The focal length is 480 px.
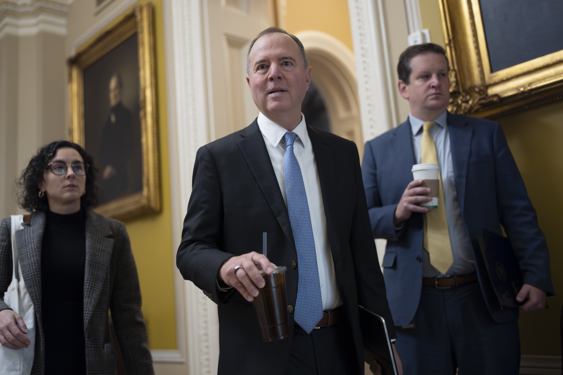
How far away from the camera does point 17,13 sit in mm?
6527

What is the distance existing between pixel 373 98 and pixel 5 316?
2.41 m

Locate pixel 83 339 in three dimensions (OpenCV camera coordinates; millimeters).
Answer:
(-982, 757, 2377)

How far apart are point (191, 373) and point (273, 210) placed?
3279mm

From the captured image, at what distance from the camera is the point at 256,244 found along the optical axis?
5.05 ft

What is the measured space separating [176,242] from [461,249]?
3.04 meters

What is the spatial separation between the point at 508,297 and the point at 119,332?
195 cm

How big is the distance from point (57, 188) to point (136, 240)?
8.66ft

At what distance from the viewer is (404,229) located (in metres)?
2.26

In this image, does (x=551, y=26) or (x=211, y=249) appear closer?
(x=211, y=249)

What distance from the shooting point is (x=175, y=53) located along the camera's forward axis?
477cm

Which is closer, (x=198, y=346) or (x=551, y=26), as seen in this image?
(x=551, y=26)

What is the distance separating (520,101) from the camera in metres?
2.50

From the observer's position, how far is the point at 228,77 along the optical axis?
468cm

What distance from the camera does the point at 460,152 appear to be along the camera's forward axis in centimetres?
221

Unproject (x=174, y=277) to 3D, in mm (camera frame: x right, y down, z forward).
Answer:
(-1019, 863, 4570)

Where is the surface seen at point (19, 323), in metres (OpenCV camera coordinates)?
(-1.15, 0.60, 2.10)

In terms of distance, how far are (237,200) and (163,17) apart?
397 centimetres

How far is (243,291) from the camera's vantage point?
3.93 feet

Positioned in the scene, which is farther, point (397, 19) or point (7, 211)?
point (7, 211)

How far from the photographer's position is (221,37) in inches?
185

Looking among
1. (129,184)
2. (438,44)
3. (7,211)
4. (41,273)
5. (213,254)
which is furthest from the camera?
(7,211)

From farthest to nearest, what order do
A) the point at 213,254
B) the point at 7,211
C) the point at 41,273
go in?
the point at 7,211, the point at 41,273, the point at 213,254
